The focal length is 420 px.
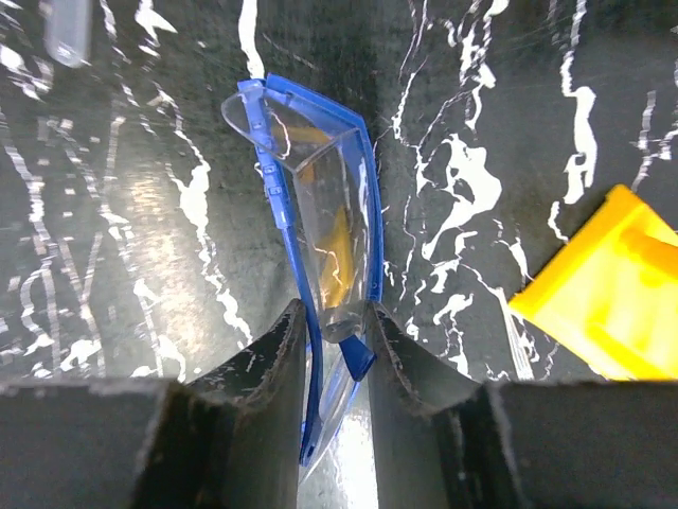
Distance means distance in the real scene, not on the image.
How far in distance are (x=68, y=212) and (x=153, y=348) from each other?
0.075 m

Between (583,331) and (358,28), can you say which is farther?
(583,331)

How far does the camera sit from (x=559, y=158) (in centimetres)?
19.1

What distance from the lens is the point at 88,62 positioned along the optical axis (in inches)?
6.35

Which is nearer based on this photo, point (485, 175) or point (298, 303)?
point (298, 303)

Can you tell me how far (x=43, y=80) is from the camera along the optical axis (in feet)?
0.531

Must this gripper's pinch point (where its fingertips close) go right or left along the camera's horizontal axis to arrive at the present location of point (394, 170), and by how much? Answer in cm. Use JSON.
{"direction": "right", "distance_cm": 2.5}

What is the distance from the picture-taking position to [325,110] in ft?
0.391

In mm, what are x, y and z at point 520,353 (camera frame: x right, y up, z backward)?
(98, -52, -227)

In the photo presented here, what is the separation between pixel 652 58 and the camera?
17.9 cm

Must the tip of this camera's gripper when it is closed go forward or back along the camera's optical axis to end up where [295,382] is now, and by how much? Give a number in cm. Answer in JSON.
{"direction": "back", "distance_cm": 4.6}

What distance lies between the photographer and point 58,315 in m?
0.197

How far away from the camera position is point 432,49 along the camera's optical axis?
17.0cm

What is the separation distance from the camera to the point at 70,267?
0.190m

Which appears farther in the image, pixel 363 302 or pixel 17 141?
pixel 17 141

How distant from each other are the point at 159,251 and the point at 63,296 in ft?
0.171

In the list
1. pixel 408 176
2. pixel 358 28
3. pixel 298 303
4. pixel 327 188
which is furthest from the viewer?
pixel 408 176

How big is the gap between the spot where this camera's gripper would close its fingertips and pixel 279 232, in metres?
0.060

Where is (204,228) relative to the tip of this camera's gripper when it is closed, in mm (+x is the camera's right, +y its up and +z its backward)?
(-61, 33, -39)

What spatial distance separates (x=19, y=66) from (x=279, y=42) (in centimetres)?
10.1

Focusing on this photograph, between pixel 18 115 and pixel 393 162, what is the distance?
0.510 ft

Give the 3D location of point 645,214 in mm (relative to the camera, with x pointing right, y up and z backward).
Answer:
(139, 20, -189)

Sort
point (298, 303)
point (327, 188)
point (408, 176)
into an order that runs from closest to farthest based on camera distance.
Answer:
point (327, 188)
point (298, 303)
point (408, 176)

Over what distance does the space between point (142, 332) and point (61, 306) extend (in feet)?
0.126

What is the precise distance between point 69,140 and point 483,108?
6.94 inches

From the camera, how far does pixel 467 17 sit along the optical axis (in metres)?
0.167

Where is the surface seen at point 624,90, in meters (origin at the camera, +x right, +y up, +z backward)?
(0.125, 0.075, -0.183)
